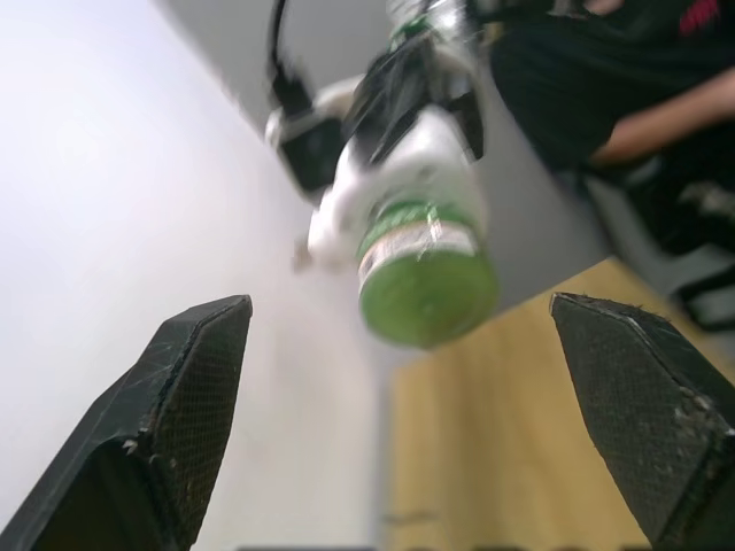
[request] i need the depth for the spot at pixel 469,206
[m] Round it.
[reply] 0.14
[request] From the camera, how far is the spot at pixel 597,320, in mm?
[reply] 85
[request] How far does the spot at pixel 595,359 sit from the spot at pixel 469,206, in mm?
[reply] 70
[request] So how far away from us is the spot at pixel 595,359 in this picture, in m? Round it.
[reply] 0.09
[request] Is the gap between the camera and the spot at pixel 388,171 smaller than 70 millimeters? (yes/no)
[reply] No.
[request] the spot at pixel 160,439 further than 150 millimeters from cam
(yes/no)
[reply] No.
